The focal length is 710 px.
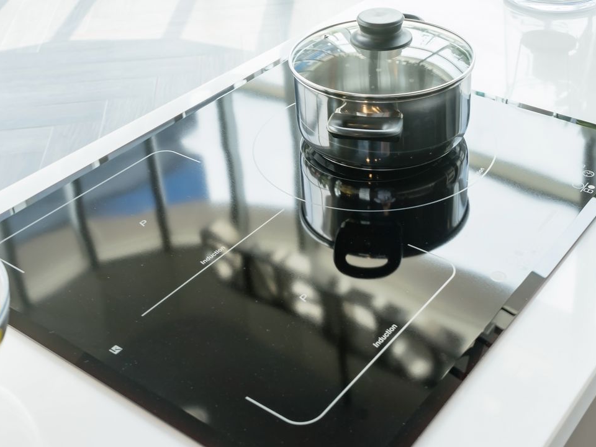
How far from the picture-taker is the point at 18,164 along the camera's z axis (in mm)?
2532

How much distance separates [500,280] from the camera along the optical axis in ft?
2.14

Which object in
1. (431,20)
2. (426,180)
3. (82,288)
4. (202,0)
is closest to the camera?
(82,288)

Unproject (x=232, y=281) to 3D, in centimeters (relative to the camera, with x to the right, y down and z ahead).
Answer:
(-6, 5, 68)

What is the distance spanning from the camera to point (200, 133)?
944 millimetres

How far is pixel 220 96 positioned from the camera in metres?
1.04

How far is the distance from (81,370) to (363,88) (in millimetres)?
459

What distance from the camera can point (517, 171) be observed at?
814 millimetres

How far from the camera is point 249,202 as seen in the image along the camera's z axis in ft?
2.62

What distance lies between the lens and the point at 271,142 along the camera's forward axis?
0.91 metres

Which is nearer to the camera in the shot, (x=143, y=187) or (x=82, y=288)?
(x=82, y=288)

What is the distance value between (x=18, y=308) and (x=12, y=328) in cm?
2

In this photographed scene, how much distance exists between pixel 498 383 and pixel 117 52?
118 inches

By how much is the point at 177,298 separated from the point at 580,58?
72 centimetres

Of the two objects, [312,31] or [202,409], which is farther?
[312,31]

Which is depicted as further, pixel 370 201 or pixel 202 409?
pixel 370 201

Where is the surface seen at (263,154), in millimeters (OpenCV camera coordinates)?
(-43, -85, 888)

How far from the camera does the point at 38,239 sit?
765 mm

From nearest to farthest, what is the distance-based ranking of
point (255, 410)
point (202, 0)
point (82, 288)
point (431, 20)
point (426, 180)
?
1. point (255, 410)
2. point (82, 288)
3. point (426, 180)
4. point (431, 20)
5. point (202, 0)

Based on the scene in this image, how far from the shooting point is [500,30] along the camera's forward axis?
114 centimetres

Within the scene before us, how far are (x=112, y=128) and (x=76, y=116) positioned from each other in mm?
200

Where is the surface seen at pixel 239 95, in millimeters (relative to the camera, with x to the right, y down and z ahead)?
(-83, -183, 1028)

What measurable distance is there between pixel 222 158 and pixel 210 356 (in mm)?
344
